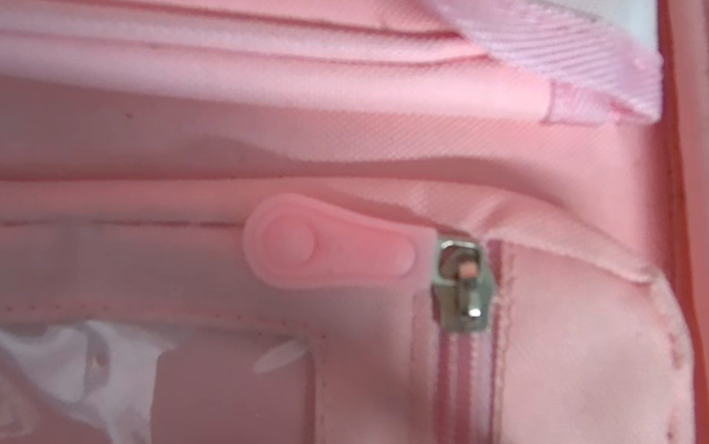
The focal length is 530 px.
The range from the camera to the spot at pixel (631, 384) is 4.3 in.
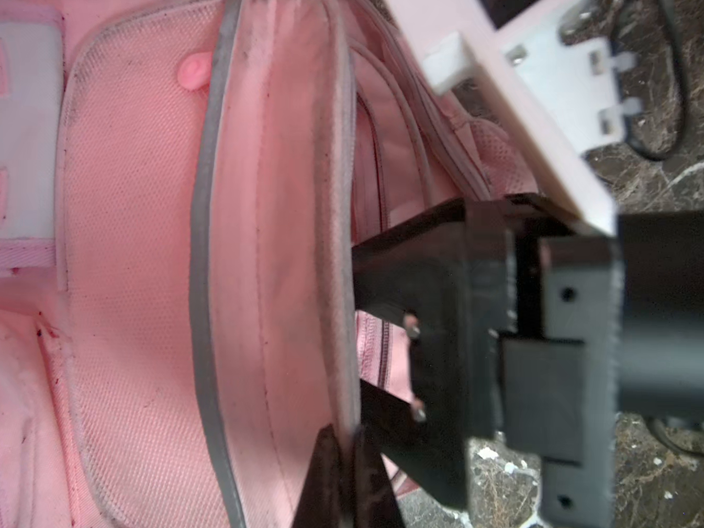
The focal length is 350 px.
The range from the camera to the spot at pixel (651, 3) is 10.8 in.
